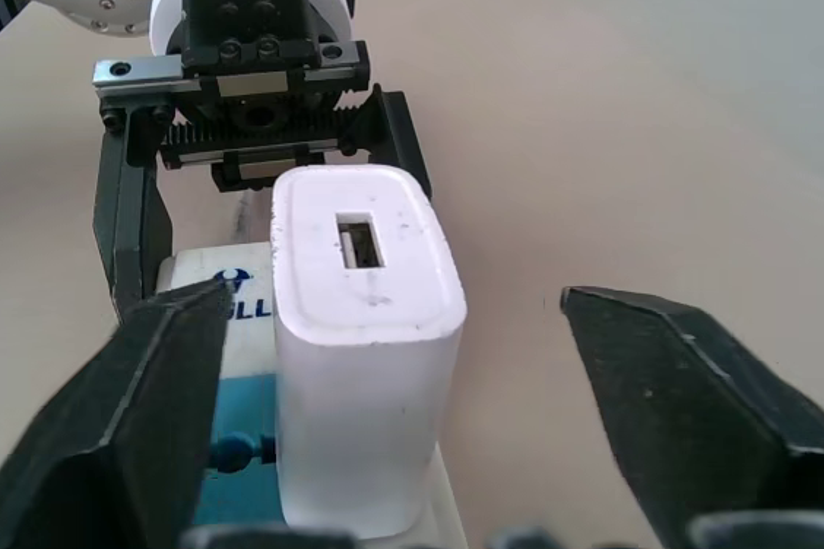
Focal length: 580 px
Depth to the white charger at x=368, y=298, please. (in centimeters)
8.5 centimeters

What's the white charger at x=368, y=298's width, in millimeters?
26 millimeters

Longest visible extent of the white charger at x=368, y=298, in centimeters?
6.9 centimeters

